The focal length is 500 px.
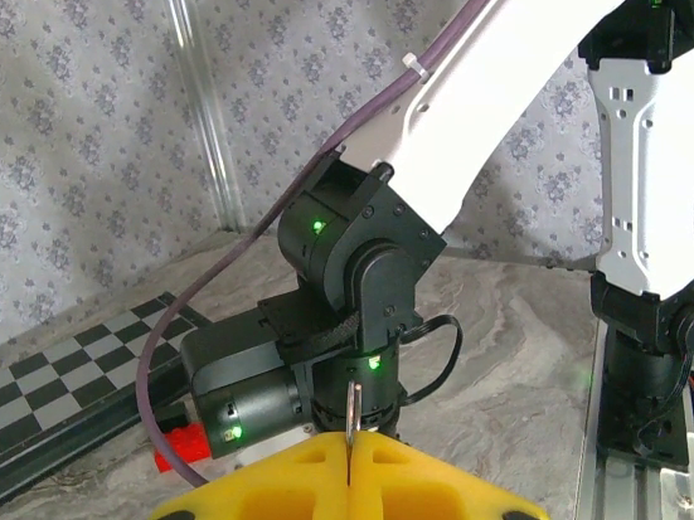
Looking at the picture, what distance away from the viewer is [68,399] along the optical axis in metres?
0.524

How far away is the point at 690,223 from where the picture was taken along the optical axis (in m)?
0.391

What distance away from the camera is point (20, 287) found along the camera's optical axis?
2.306 ft

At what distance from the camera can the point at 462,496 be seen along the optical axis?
6.6 centimetres

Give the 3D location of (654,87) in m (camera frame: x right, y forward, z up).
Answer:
(0.195, 0.317, 0.110)

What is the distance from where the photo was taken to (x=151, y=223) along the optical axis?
0.907 meters

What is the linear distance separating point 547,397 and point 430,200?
344mm

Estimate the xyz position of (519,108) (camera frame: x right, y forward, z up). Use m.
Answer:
(0.093, 0.269, 0.081)

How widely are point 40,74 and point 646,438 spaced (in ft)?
2.850

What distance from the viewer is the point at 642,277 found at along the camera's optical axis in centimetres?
39.9

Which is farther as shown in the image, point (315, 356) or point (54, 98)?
point (54, 98)

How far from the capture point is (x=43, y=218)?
2.382 ft

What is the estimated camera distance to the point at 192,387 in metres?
0.249

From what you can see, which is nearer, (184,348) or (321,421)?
(184,348)

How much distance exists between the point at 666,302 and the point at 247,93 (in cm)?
77.6

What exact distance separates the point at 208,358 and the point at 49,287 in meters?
0.624

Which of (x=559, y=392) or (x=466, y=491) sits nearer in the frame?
(x=466, y=491)

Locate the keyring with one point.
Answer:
(350, 412)
